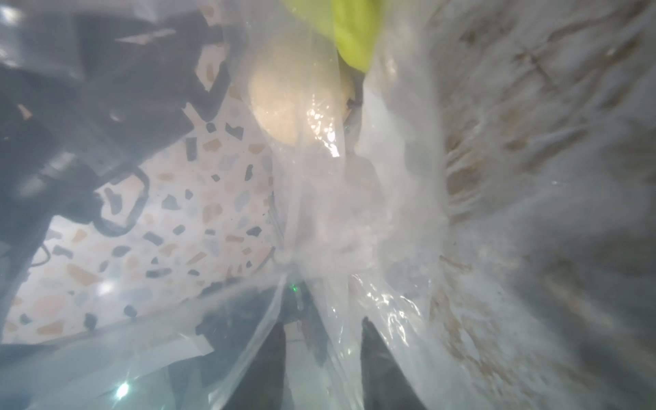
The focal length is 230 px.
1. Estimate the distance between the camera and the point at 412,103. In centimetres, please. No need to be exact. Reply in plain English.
Maybe 12 cm.
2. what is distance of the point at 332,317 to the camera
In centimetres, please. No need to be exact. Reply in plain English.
Roughly 33 cm.
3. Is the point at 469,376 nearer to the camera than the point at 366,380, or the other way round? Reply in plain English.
The point at 366,380, by the look of it.
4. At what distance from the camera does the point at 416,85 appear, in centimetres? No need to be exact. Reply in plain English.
It's roughly 12 cm from the lens.
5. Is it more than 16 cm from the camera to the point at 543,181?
No.
